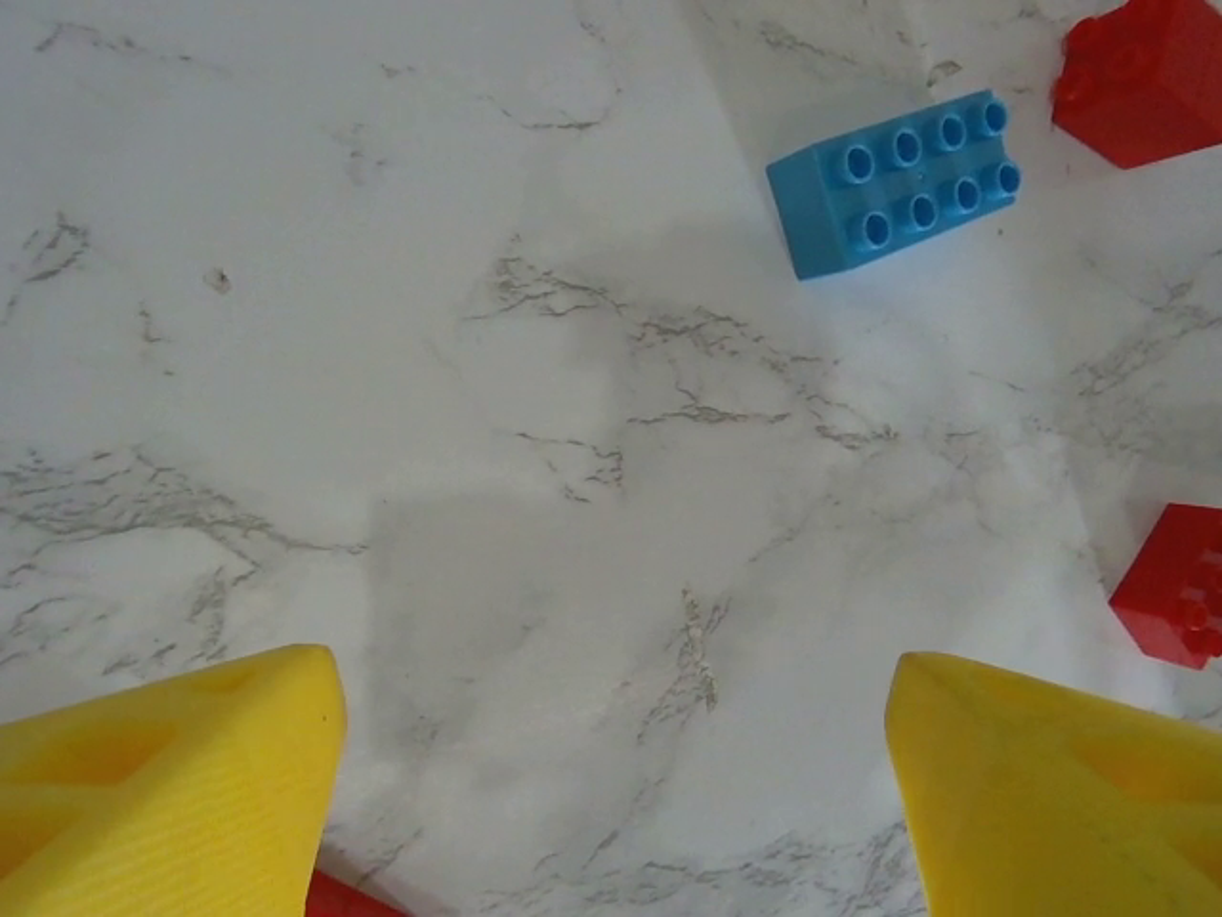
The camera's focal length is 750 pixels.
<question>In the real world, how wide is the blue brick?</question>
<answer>3.0cm</answer>
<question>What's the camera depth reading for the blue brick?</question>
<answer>18.6cm</answer>
